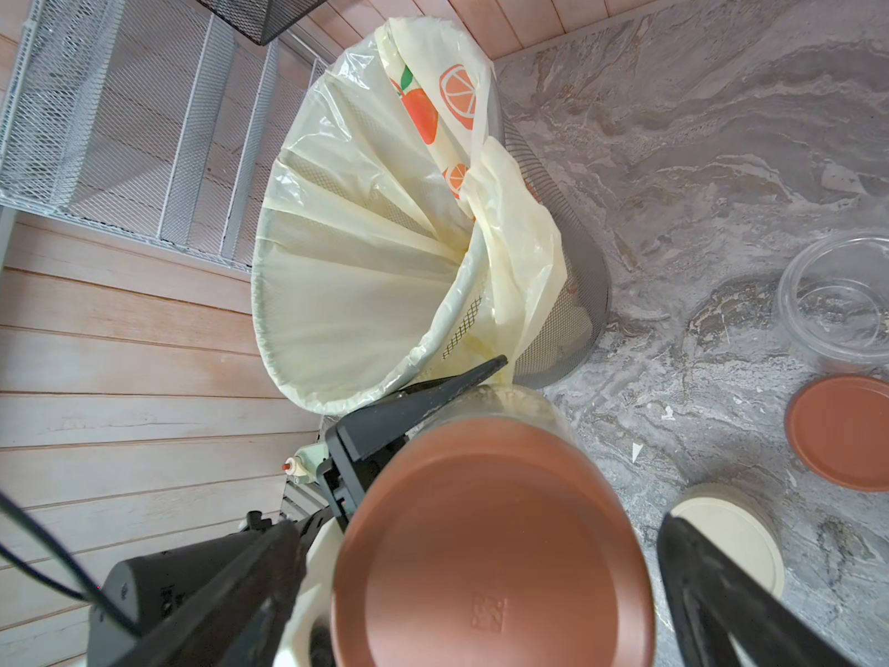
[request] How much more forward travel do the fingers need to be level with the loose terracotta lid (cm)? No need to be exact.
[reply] 16 centimeters.
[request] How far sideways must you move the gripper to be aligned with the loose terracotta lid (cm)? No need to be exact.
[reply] Right 29 centimeters.
